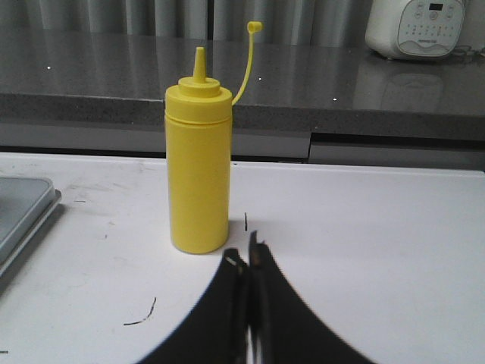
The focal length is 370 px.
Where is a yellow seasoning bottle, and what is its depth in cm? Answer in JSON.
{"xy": [198, 104], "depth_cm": 31.7}
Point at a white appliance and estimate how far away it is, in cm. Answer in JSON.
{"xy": [414, 29], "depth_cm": 89.0}
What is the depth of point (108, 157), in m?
0.588
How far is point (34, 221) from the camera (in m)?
0.393
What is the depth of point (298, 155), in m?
0.610
